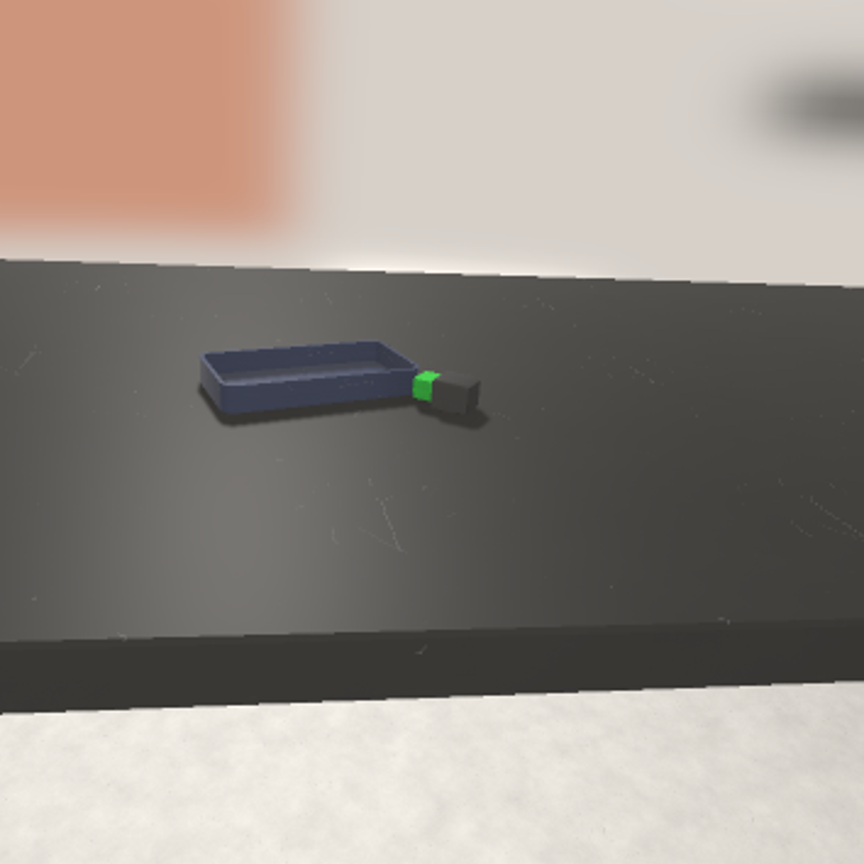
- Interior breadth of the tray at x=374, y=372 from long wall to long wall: 6 centimeters
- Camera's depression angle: 22 deg
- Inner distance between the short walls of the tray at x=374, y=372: 13 centimeters
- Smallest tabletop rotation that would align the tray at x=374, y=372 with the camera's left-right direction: 29 deg
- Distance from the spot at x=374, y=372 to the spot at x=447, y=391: 5 centimeters
